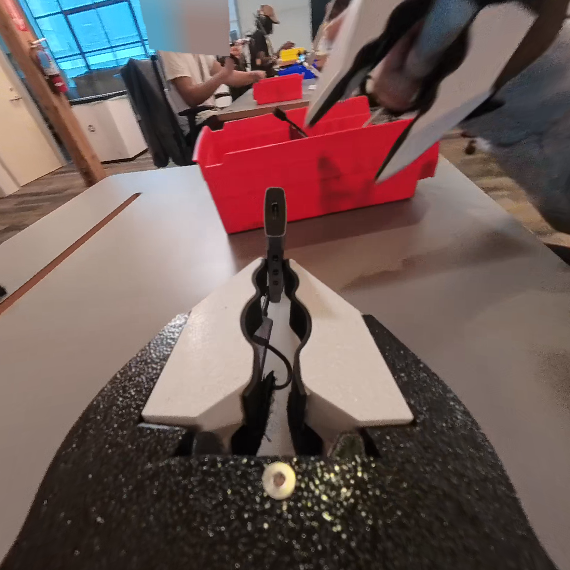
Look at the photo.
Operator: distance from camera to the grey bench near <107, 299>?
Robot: The grey bench near <107, 299> sits 0.300 m from the camera.
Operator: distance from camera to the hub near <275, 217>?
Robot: The hub near <275, 217> sits 0.111 m from the camera.
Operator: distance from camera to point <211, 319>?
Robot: Point <211, 319> sits 0.092 m from the camera.
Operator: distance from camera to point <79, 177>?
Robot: Point <79, 177> sits 3.518 m from the camera.
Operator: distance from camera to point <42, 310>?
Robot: Point <42, 310> sits 0.298 m from the camera.
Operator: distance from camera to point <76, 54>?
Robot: Point <76, 54> sits 4.372 m from the camera.
